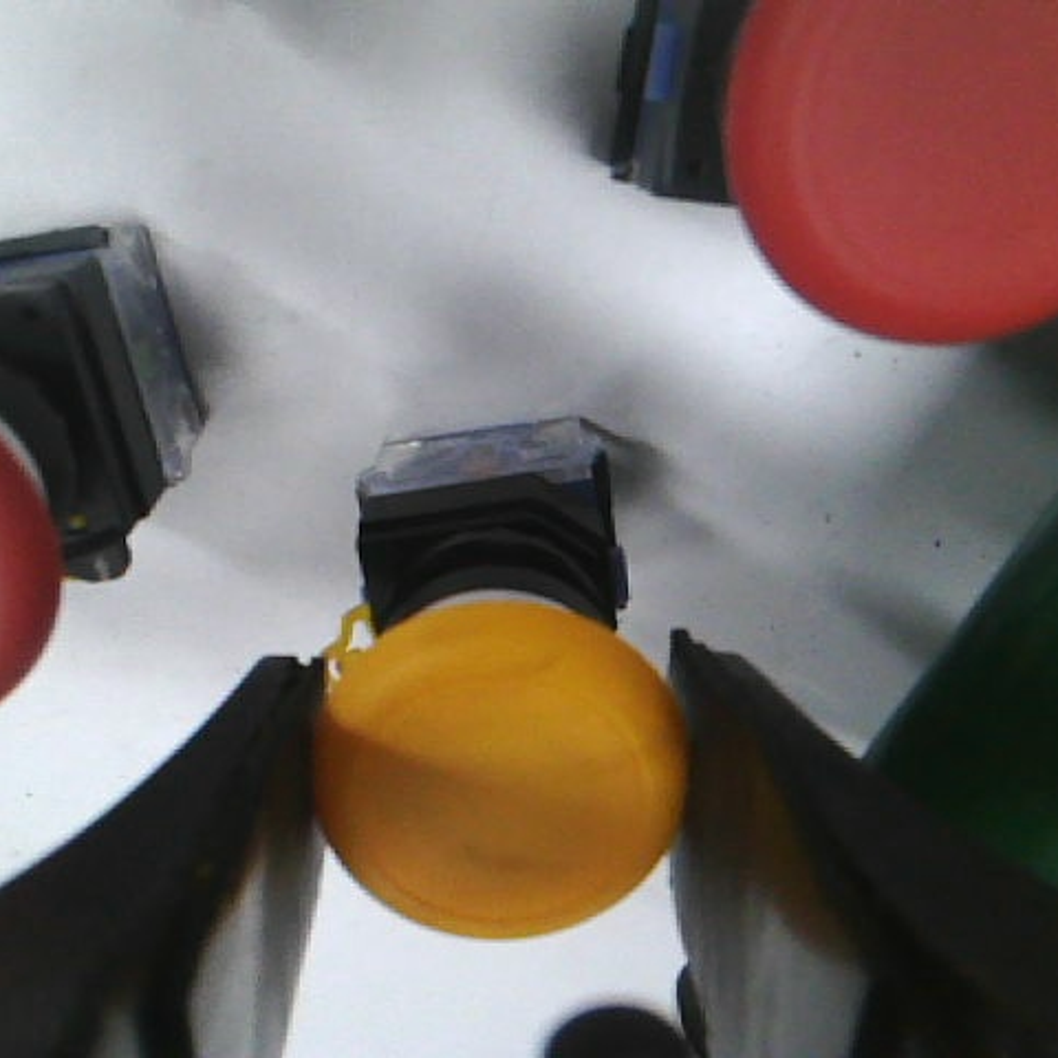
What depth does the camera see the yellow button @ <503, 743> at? 10.9 centimetres
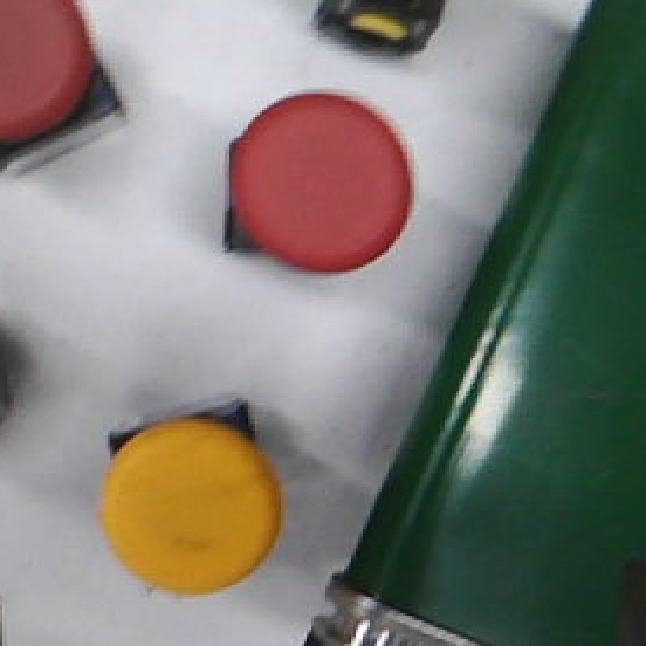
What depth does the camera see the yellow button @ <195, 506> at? 24.1 centimetres
